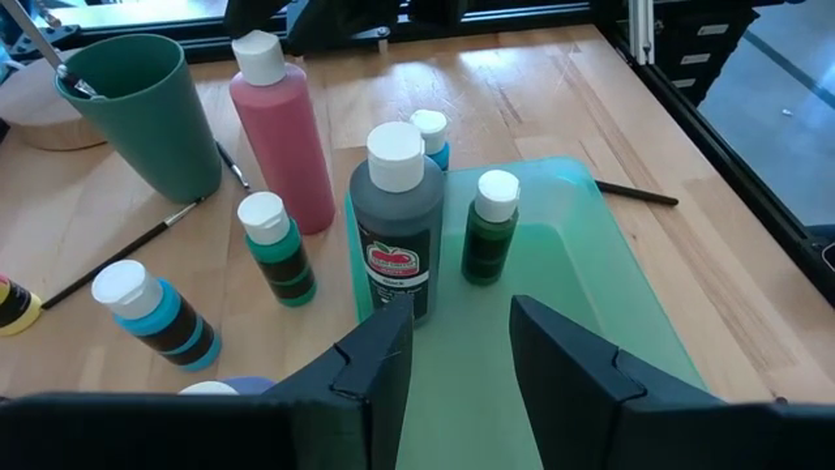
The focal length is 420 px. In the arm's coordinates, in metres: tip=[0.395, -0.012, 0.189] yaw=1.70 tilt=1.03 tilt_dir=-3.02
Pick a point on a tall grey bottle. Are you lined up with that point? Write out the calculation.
Tall grey bottle: pixel (398, 178)
Going straight down, the gripper lands at: (437, 467)
Gap right in the image ≈ -0.020 m
Gap up in the image ≈ 0.091 m
Image right, in the arm's axes = (cos(yaw), sin(yaw)) = (cos(1.70), sin(1.70)) = (-0.129, 0.992)
Image up, in the arm's axes = (-sin(yaw), cos(yaw)) = (-0.992, -0.129)
Move = gap right * image right + gap up * image up = -0.020 * (-0.129, 0.992) + 0.091 * (-0.992, -0.129) = (-0.088, -0.032) m
Goal = tip + move = (0.395, -0.012) + (-0.088, -0.032) = (0.307, -0.044) m
Length of the move = sqrt((-0.088)^2 + (-0.032)^2) = 0.094 m
Lined up (within 0.02 m)? 0.094 >= 0.02, so no
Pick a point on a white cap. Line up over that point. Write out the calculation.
White cap: pixel (125, 289)
Going straight down, the gripper lands at: (437, 467)
Gap right in the image ≈ -0.167 m
Gap up in the image ≈ 0.065 m
Image right, in the arm's axes = (cos(yaw), sin(yaw)) = (cos(1.70), sin(1.70)) = (-0.129, 0.992)
Image up, in the arm's axes = (-sin(yaw), cos(yaw)) = (-0.992, -0.129)
Move = gap right * image right + gap up * image up = -0.167 * (-0.129, 0.992) + 0.065 * (-0.992, -0.129) = (-0.043, -0.174) m
Goal = tip + move = (0.395, -0.012) + (-0.043, -0.174) = (0.352, -0.186) m
Length of the move = sqrt((-0.043)^2 + (-0.174)^2) = 0.179 m
Lined up to begin with (within 0.02 m)? 0.179 >= 0.02, so no
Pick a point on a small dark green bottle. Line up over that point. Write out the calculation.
Small dark green bottle: pixel (493, 206)
Going straight down, the gripper lands at: (437, 467)
Gap right in the image ≈ 0.036 m
Gap up in the image ≈ 0.128 m
Image right, in the arm's axes = (cos(yaw), sin(yaw)) = (cos(1.70), sin(1.70)) = (-0.129, 0.992)
Image up, in the arm's axes = (-sin(yaw), cos(yaw)) = (-0.992, -0.129)
Move = gap right * image right + gap up * image up = 0.036 * (-0.129, 0.992) + 0.128 * (-0.992, -0.129) = (-0.132, 0.019) m
Goal = tip + move = (0.395, -0.012) + (-0.132, 0.019) = (0.263, 0.007) m
Length of the move = sqrt((-0.132)^2 + 0.019^2) = 0.133 m
Lined up to begin with (within 0.02 m)? 0.133 >= 0.02, so no
